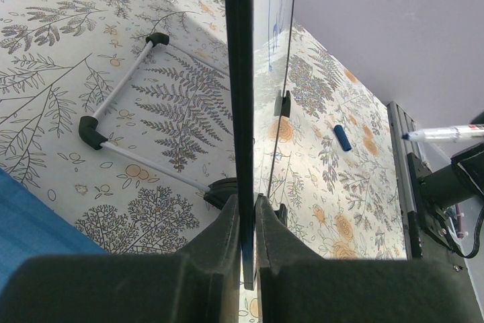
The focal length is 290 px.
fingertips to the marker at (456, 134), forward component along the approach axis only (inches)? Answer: approx. 1.4 in
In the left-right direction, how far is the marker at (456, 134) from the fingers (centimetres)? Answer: right by 11.7 cm
